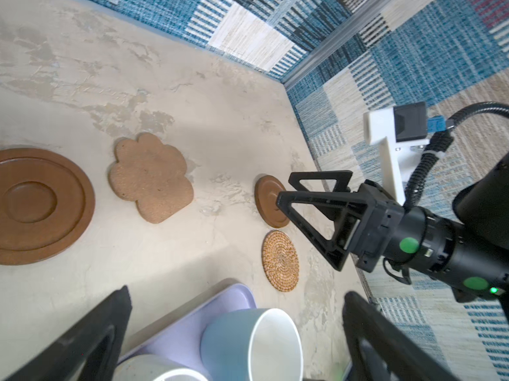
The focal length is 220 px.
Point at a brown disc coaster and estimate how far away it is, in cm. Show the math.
Location: (17, 207)
Endpoints: (18, 148), (18, 264)
Span in pixels = 264 − 148 = 116 px
Physical span ≈ 10.8 cm
Depth = focal length × physical span ÷ span in pixels = 220 × 10.8 ÷ 116 = 20.5 cm
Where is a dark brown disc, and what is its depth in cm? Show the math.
Location: (268, 187)
Endpoints: (267, 175), (274, 227)
Span in pixels = √((274 − 267)² + (227 − 175)²) = 52 px
Physical span ≈ 10.8 cm
Depth = focal length × physical span ÷ span in pixels = 220 × 10.8 ÷ 52 = 45.7 cm
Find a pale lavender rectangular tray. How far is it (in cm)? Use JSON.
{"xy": [174, 343], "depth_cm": 26.2}
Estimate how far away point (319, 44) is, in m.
0.693
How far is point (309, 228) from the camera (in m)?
0.206
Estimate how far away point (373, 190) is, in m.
0.210
